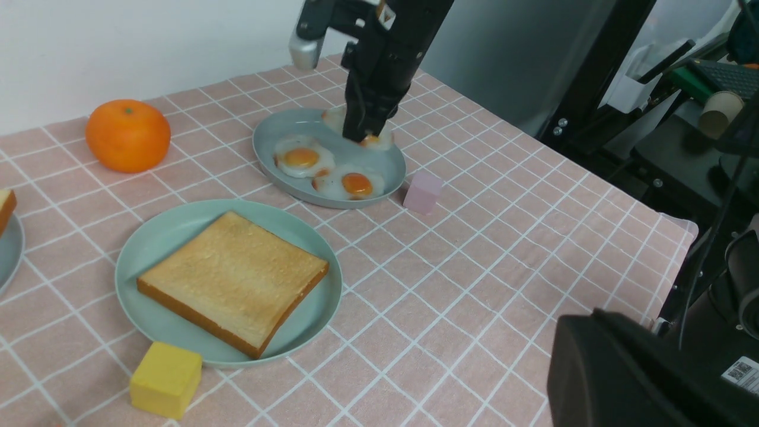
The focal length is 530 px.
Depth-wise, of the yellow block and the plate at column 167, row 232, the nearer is the yellow block.
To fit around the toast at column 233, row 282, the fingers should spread 11.6cm.
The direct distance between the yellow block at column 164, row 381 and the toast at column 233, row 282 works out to 11.1cm.
